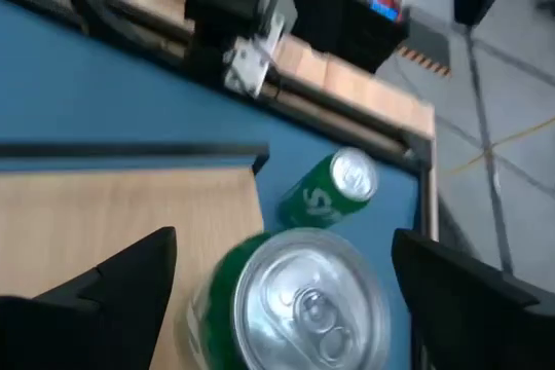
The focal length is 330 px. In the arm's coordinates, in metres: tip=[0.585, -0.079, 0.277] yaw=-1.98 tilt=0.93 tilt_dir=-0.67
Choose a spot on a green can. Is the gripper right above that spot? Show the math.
Green can: at (296, 302)
Where the gripper would land: (286, 245)
Error right in the image ≈ 0.004 m
Error up in the image ≈ -0.018 m
Image right, in the arm's axes = (cos(yaw), sin(yaw)) = (cos(-1.98), sin(-1.98)) = (-0.398, -0.917)
Image up, in the arm's axes = (-sin(yaw), cos(yaw)) = (0.917, -0.398)
Move = error right · image right + error up · image up = 0.004 · (-0.398, -0.917) + (-0.018) · (0.917, -0.398) = (-0.018, 0.003) m
Target = tip + move = (0.585, -0.079) + (-0.018, 0.003) = (0.567, -0.076) m
Length of the move = √((-0.018)² + 0.003²) = 0.018 m
Lined up (within 0.02 m)? 0.018 < 0.02, so yes
